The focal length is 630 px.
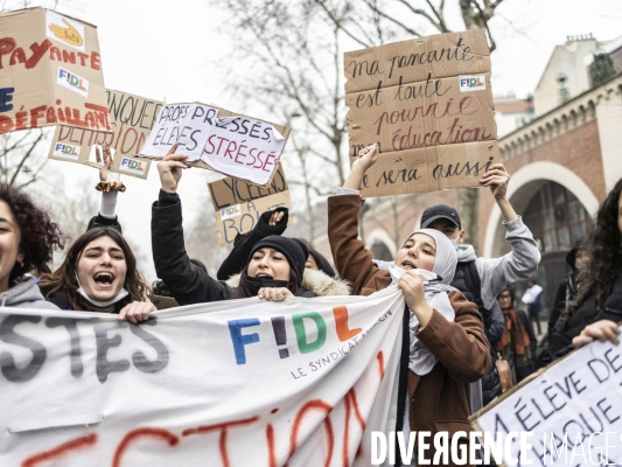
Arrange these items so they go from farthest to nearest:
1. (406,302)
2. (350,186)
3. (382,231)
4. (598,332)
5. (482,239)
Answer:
1. (382,231)
2. (482,239)
3. (350,186)
4. (406,302)
5. (598,332)

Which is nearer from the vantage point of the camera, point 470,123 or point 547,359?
point 547,359

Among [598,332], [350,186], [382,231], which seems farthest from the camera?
[382,231]

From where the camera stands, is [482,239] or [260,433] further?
[482,239]

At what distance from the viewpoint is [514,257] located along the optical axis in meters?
3.53

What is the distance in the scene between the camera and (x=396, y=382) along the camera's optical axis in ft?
8.90

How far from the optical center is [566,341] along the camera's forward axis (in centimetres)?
247

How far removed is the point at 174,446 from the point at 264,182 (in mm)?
1935

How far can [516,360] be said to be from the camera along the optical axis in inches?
282

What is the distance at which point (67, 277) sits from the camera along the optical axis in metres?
3.02

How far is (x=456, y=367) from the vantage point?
252 centimetres

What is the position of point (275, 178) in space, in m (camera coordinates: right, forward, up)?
(-0.30, 5.54, 0.48)

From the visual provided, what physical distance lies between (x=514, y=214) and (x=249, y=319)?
1.59 m

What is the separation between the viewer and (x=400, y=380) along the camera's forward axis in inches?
106

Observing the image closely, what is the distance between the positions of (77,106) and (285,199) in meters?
2.19

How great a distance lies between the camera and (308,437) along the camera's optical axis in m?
2.59

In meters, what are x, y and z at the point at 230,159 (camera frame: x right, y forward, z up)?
(-0.51, 4.02, 0.47)

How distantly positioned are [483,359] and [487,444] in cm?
43

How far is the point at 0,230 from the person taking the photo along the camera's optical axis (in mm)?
2469

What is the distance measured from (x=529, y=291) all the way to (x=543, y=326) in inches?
307

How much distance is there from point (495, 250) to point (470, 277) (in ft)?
71.6

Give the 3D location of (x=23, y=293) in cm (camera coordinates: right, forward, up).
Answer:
(-115, 256, -24)

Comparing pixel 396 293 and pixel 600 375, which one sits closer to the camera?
pixel 600 375
